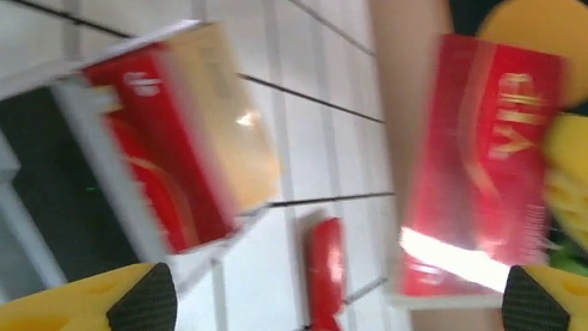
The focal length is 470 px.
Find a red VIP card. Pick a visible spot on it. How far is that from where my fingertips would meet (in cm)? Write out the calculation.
Where the fingertips would meet: at (339, 286), depth ≈ 9.4 cm
Red VIP card: at (476, 213), depth ≈ 15.6 cm
Forward = object depth - fingertip depth = 15.6 - 9.4 = 6.2 cm
Right of the fingertips ≈ 4.6 cm
Down from the fingertips ≈ -0.1 cm
Straight-line distance = √(forward² + right² + down²) = √(6.2² + 4.6² + (-0.1)²) = 7.7 cm
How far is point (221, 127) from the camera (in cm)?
21.8
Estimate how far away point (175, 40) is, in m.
0.206
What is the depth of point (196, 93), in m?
0.209
